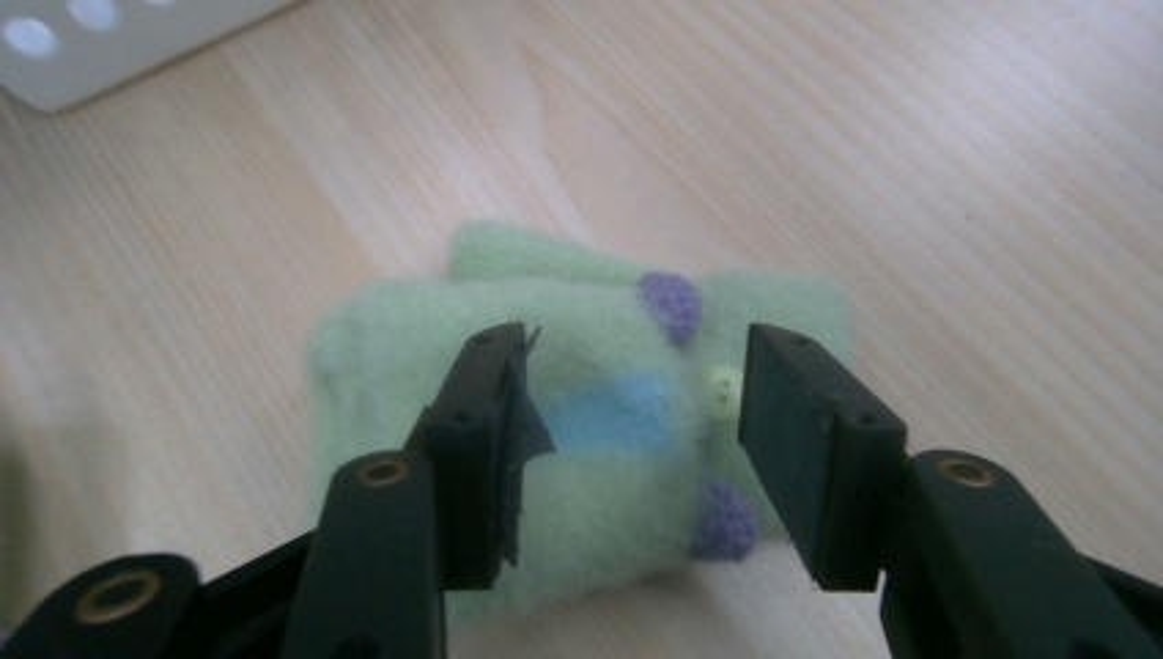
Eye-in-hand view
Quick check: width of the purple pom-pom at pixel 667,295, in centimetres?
1.4 centimetres
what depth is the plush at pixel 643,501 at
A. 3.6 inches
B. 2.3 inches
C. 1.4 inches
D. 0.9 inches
A.
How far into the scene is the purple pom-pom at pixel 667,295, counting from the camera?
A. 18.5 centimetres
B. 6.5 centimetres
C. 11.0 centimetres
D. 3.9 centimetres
C.
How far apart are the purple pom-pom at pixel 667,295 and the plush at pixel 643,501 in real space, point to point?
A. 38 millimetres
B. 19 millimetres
A.
